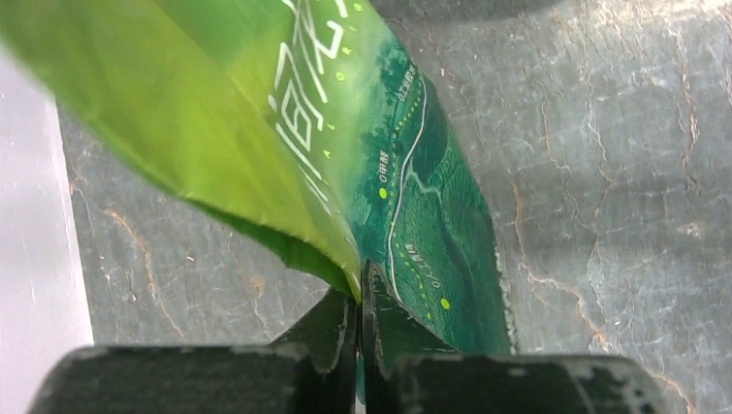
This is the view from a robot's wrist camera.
Query: Could you estimate how much farther the spot at pixel x=134, y=236 is from the camera than the spot at pixel x=270, y=54? Tell me briefly.
Result: Looks like 34.8 centimetres.
Query: Could you estimate how much farther the spot at pixel x=698, y=298 is from the camera than the spot at pixel x=380, y=339? Tell me briefly.
Result: Looks like 21.8 centimetres.
Query: Could you estimate how much farther the spot at pixel x=561, y=235 is from the camera than the spot at pixel x=412, y=286? Tell me briefly.
Result: Looks like 16.5 centimetres.
Query: how far is the spot at pixel x=270, y=54 from the spot at pixel x=561, y=235 in real life
Tell me briefly.
Result: Somewhere around 27.2 centimetres.
